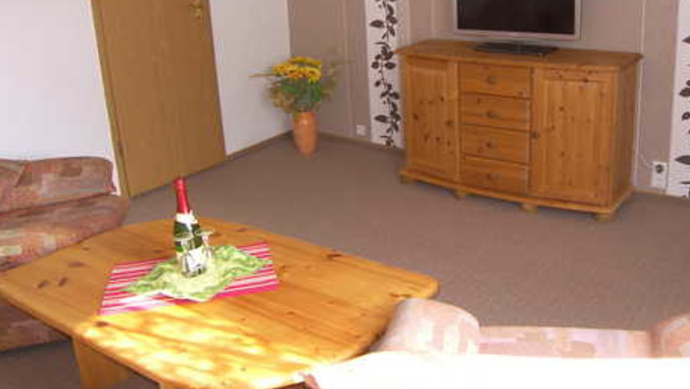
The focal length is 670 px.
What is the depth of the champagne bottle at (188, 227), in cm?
199.7
